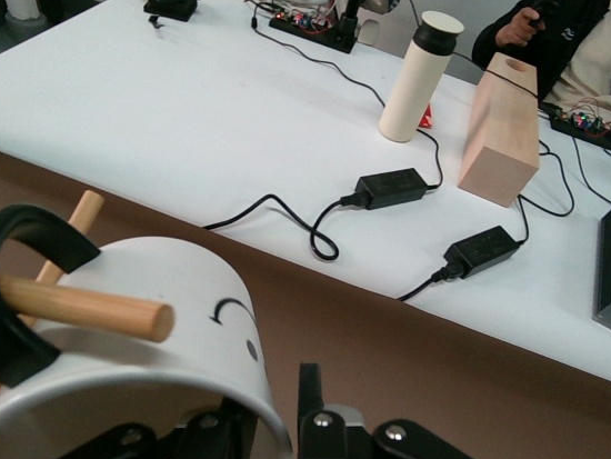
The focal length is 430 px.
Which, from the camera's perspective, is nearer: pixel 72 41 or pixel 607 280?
pixel 607 280

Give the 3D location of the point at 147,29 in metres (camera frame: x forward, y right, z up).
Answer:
(0.866, -0.322, 0.406)

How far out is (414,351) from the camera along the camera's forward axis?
1.632 feet

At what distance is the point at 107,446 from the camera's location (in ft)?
0.349

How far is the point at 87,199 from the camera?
220mm

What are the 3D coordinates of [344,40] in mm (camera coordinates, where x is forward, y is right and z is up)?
(992, 91, 438)

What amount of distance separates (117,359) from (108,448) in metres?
0.021

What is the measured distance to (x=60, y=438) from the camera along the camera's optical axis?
0.152 meters

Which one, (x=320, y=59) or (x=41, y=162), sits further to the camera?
(x=320, y=59)

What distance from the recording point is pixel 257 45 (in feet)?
3.024

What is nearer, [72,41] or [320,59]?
[72,41]

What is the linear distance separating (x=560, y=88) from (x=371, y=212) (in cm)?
101.0

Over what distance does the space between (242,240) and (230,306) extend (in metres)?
0.424

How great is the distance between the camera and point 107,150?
618mm

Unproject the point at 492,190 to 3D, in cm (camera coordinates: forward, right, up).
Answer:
(72.2, 31.6, 6.6)

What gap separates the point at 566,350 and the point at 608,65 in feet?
3.202

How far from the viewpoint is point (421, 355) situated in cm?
49.6

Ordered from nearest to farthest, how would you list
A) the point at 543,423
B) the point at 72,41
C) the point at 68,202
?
the point at 543,423 < the point at 68,202 < the point at 72,41

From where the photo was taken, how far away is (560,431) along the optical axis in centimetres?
47.2

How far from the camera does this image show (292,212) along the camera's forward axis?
611 mm

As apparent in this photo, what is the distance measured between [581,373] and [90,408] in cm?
57.2

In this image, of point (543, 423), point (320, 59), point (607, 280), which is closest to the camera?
point (543, 423)

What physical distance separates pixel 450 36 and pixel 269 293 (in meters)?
0.480
